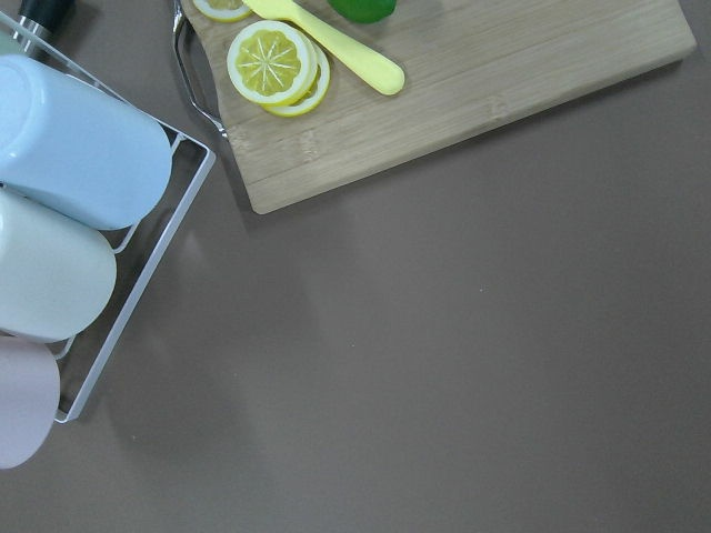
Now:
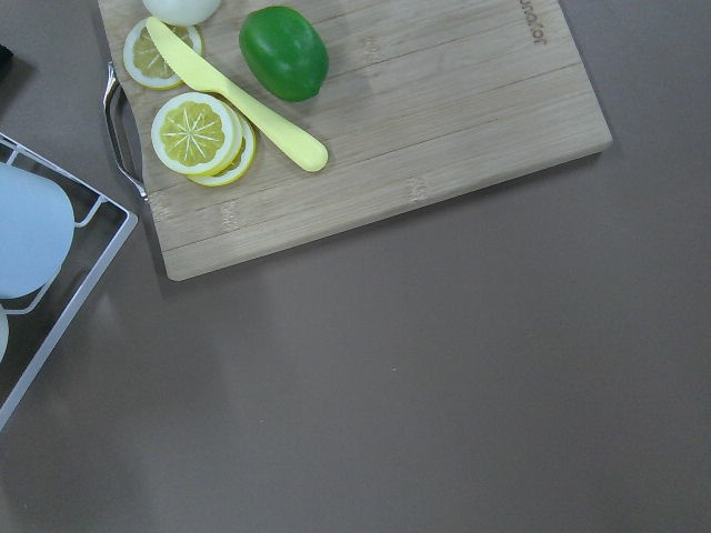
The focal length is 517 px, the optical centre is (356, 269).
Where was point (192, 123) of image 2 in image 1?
[267, 52]
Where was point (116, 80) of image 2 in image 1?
[182, 16]
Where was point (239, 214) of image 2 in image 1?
[319, 143]
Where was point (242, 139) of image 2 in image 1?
[317, 66]
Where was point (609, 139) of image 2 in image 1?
[692, 43]
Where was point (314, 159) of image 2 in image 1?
[391, 82]
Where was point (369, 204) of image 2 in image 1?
[449, 125]
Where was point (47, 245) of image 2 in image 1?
[151, 174]
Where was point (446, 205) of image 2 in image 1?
[524, 123]
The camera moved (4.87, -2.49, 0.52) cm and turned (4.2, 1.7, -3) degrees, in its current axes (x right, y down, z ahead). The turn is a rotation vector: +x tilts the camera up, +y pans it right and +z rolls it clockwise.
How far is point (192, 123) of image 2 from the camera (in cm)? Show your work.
In image 1: (267, 52)
Lens distortion: small
With the camera's turn undone = (267, 52) rotated by (-4.2, -1.7, 3) degrees = (264, 90)
Shift in x = 264 - 192 = 72 px
Pixels from centre = 264 - 356 = -92 px
Depth = (focal length * move right - pixels from centre * move ahead) / shift = (517 * 4.87 - (-92) * 0.52) / 72 = (2517.79 - (-47.84)) / 72 = 2565.63 / 72 = 35.6 cm
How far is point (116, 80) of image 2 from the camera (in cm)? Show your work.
In image 1: (182, 16)
Lens distortion: small
With the camera's turn undone = (182, 16) rotated by (-4.2, -1.7, 3) degrees = (183, 50)
Shift in x = 183 - 116 = 67 px
Pixels from centre = 183 - 356 = -173 px
Depth = (focal length * move right - pixels from centre * move ahead) / shift = (517 * 4.87 - (-173) * 0.52) / 67 = (2517.79 - (-89.96)) / 67 = 2607.75 / 67 = 38.9 cm
